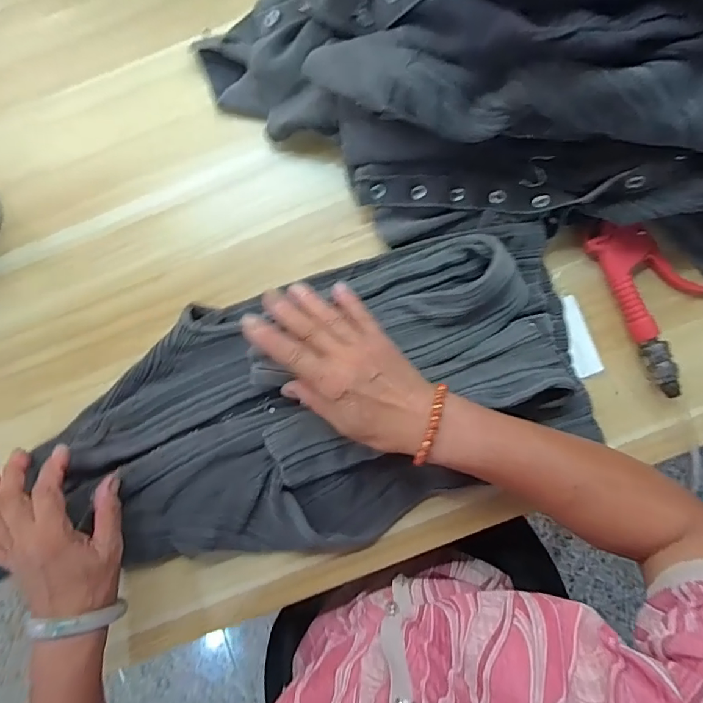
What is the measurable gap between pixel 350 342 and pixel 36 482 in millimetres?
277

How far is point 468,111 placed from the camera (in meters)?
0.38

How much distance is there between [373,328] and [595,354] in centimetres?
21.4

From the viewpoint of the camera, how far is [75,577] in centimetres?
36.9

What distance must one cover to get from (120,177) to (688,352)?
570 millimetres

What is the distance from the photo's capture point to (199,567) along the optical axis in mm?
445

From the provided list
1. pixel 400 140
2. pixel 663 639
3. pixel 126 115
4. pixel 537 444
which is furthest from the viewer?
pixel 126 115

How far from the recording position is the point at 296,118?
17.43 inches

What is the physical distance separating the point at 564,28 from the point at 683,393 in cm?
31.3

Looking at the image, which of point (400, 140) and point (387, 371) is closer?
point (387, 371)

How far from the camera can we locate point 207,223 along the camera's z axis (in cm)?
48.0

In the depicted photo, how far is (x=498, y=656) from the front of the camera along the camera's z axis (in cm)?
28.7

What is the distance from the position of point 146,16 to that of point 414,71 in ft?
1.11

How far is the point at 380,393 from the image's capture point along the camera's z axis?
0.36 m

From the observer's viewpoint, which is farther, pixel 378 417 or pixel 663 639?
pixel 378 417

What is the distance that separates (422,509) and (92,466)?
0.989ft

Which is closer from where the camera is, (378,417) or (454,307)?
(378,417)

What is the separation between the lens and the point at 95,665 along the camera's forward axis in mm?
369

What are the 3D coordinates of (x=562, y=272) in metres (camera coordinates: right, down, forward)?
(0.197, -0.074, 0.448)

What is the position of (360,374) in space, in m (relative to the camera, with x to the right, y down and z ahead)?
(0.007, 0.018, 0.364)

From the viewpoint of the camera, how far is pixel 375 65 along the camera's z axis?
37.7 cm

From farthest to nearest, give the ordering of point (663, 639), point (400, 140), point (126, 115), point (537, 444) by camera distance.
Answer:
point (126, 115) > point (400, 140) > point (537, 444) > point (663, 639)

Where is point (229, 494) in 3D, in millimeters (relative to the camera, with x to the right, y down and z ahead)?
(-111, 131, 439)
